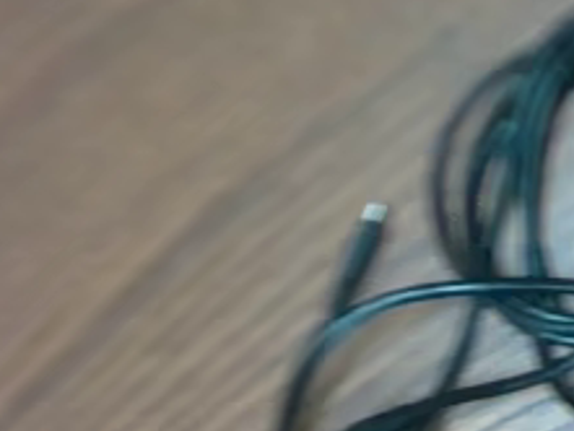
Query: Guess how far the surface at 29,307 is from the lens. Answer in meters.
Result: 0.370 meters.
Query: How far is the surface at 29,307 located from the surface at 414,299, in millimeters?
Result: 169 millimeters.
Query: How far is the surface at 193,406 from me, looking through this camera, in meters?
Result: 0.323 meters.
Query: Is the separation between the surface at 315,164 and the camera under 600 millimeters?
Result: Yes.
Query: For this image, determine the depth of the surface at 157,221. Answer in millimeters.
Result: 346 millimeters.
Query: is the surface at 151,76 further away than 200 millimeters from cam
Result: Yes.
